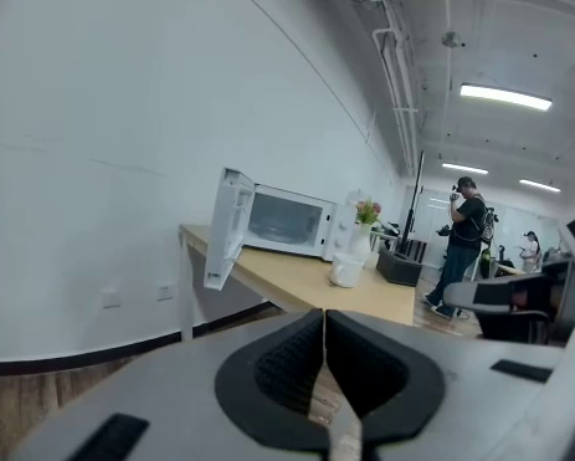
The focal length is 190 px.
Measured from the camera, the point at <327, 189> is 200.9 cm away.
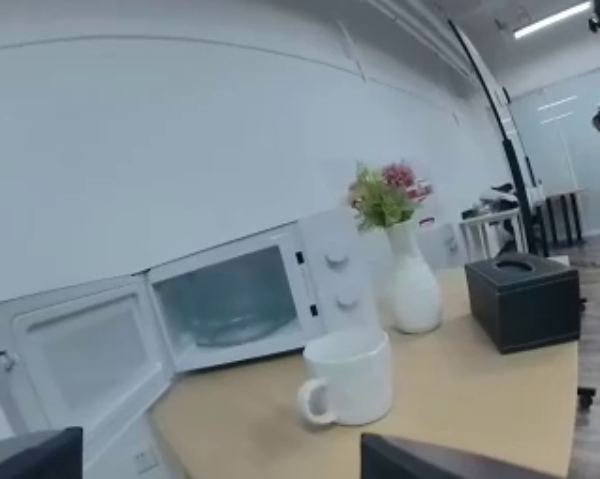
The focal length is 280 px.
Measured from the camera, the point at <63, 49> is 88.9 cm away.
